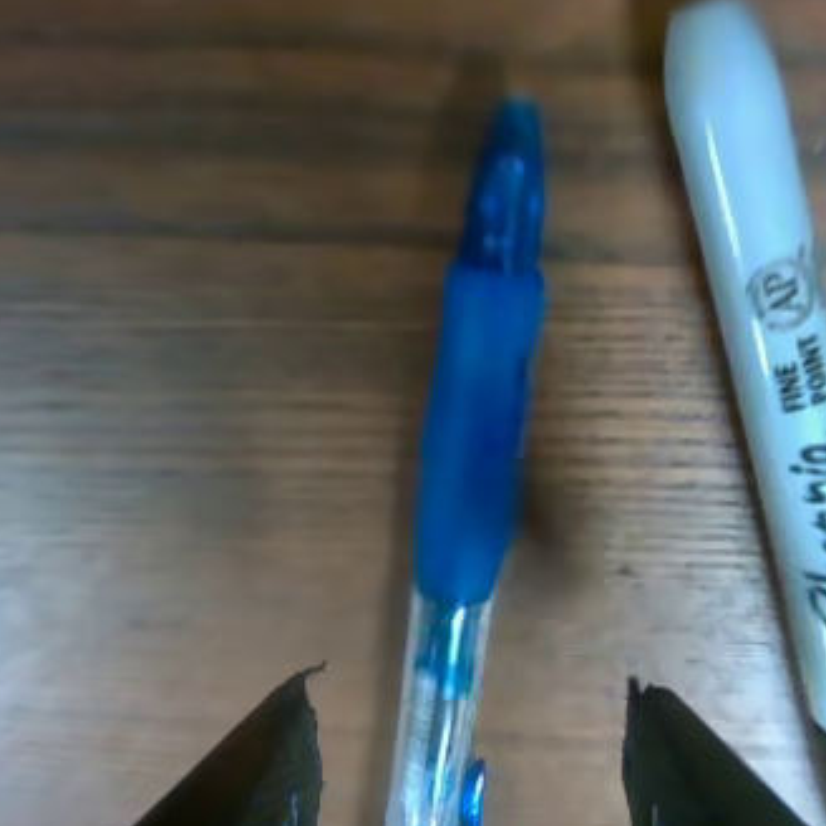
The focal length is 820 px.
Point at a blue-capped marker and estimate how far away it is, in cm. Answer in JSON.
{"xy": [474, 429], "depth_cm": 9.3}
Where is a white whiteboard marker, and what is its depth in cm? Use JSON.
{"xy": [721, 76], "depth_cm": 7.8}
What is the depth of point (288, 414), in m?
0.11
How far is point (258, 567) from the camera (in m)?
0.12
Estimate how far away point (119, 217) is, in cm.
9.8
